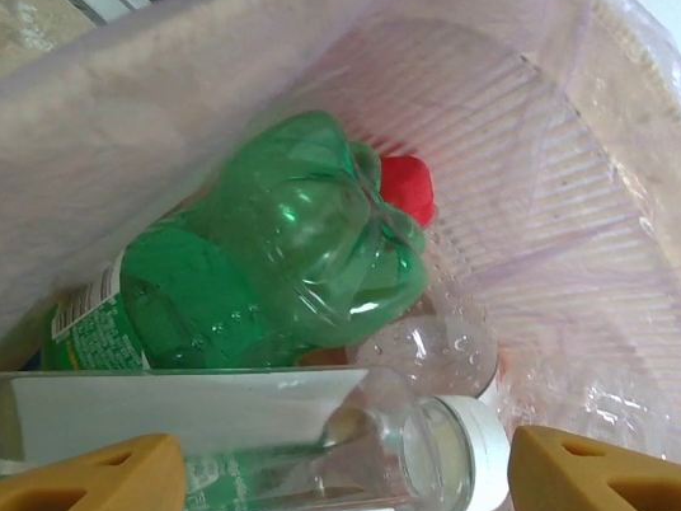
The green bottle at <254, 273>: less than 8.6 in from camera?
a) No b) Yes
b)
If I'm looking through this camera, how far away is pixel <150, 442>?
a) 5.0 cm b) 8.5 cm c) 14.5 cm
b)
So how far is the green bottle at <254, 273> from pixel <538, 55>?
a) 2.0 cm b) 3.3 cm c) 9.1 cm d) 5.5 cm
c)
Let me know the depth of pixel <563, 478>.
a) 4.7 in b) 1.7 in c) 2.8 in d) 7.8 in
c)
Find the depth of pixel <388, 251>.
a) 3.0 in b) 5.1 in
b)
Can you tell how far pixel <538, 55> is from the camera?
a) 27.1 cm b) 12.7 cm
b)
